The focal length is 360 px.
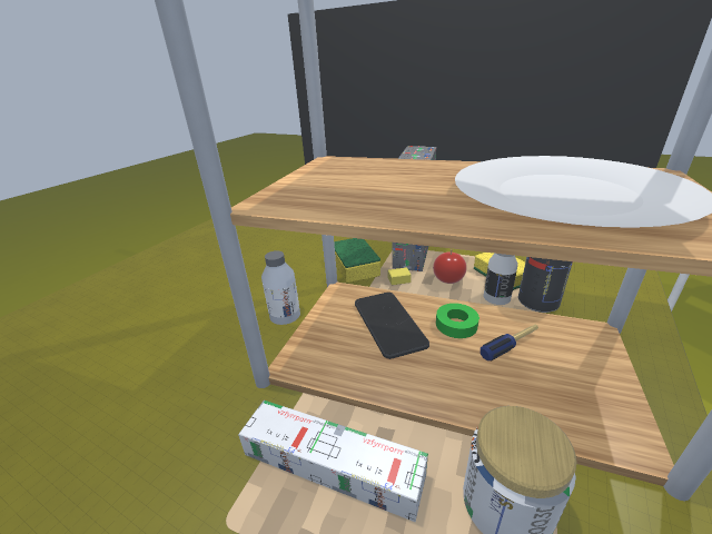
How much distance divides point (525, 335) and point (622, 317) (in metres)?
0.15

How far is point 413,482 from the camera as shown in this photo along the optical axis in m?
0.33

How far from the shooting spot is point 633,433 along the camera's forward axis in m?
0.40

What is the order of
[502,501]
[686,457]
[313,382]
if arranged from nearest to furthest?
[502,501] < [686,457] < [313,382]

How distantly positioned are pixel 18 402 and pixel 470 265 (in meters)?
0.76

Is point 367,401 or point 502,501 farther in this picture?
point 367,401

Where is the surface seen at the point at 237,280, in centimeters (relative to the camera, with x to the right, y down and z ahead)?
(-13.2, 1.6, 40.3)

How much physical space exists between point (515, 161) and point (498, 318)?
250mm

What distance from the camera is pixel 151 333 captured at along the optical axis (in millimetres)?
602

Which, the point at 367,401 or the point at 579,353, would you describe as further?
the point at 579,353

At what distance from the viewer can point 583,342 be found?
52.0 cm

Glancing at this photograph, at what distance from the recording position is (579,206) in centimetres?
33.4

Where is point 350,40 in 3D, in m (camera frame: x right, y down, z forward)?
(-0.015, -0.694, 1.105)

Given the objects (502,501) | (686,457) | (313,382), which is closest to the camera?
(502,501)

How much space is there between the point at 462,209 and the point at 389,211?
0.230 feet

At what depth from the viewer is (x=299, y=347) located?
0.54m

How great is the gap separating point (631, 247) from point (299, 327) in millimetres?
442

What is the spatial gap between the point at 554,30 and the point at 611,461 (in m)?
0.95

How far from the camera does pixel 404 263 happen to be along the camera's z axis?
2.404ft

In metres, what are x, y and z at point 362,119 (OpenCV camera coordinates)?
(0.020, -0.493, 1.206)

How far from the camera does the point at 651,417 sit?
1.345 ft

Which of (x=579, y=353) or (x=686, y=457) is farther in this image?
(x=579, y=353)

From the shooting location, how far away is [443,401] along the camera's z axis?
0.44 meters
